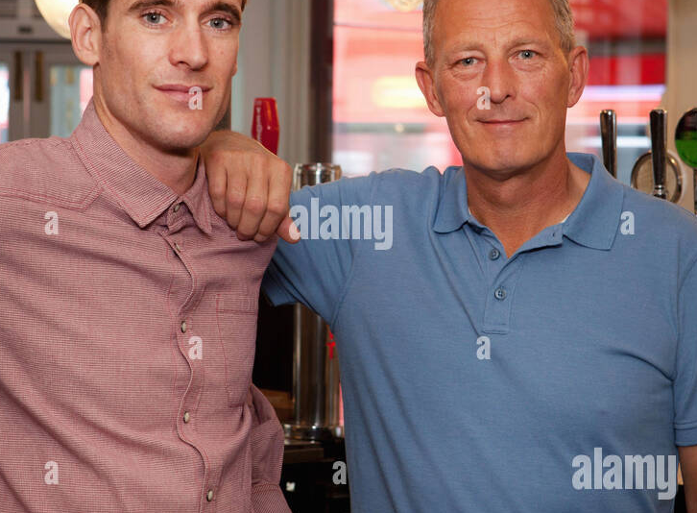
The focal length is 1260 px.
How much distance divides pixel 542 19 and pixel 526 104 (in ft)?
0.39

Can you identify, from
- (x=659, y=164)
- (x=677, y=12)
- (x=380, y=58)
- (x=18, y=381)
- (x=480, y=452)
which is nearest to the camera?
(x=18, y=381)

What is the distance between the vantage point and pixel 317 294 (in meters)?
1.66

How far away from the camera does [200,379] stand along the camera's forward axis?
1.34 m

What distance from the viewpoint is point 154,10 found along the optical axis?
132 cm

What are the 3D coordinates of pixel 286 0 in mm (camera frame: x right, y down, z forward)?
(-346, -1430, 7028)

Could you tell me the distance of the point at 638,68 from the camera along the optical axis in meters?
5.86

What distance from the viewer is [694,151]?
2234 mm

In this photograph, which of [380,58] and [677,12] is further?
[380,58]

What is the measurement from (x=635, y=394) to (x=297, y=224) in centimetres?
49

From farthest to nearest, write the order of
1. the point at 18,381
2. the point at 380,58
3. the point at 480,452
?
the point at 380,58 > the point at 480,452 > the point at 18,381

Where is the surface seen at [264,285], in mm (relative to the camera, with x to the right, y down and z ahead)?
(-114, 40, 1695)

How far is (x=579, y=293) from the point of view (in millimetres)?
1526

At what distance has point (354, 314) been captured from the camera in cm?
161

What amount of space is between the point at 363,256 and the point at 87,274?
442 mm

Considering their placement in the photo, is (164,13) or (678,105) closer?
(164,13)

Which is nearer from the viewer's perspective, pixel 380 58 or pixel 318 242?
pixel 318 242

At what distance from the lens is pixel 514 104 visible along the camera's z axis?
1.53 m

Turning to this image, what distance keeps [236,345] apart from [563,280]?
42 centimetres

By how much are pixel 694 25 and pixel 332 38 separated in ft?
7.92

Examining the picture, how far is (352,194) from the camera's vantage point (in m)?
1.70

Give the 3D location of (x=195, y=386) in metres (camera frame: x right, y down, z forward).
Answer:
(-0.16, 0.14, 1.33)

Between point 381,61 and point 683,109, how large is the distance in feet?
7.01
